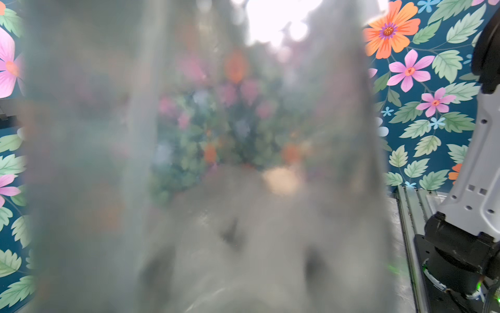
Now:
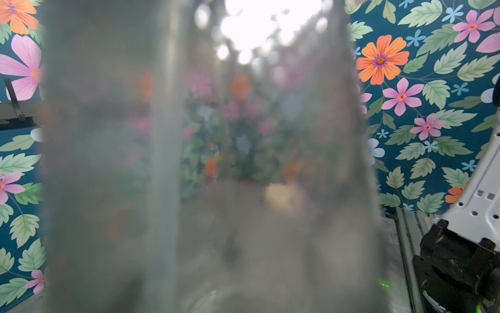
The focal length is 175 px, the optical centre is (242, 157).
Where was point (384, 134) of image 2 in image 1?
[389, 112]
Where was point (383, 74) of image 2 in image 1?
[390, 46]
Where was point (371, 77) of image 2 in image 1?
[377, 50]
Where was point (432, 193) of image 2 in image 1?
[435, 171]
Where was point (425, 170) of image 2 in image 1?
[430, 148]
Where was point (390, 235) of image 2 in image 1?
[392, 215]
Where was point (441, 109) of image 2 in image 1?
[451, 82]
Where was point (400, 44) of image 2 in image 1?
[410, 10]
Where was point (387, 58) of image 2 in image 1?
[395, 27]
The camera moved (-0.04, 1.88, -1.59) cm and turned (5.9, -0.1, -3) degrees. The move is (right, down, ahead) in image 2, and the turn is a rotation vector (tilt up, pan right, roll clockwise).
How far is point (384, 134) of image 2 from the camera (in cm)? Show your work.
Match in image 1: (389, 112)
Lens distortion: small
Corrected for the turn = (389, 112) rotated by (-5.9, 0.1, 3) degrees = (388, 138)
Disparity in x = 388 − 384 = 4 px, too small to triangulate
Depth ≈ 54.1 cm
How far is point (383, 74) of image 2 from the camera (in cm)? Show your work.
Match in image 1: (390, 46)
Lens distortion: small, but non-square pixels can throw off triangulation
Depth ≈ 50.0 cm
